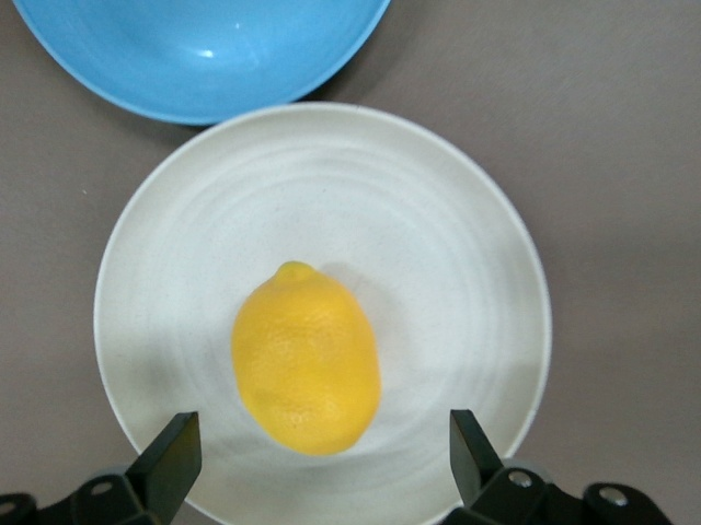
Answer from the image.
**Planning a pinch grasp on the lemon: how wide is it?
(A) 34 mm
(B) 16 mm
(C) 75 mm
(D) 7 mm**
(C) 75 mm

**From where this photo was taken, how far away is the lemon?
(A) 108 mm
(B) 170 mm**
(B) 170 mm

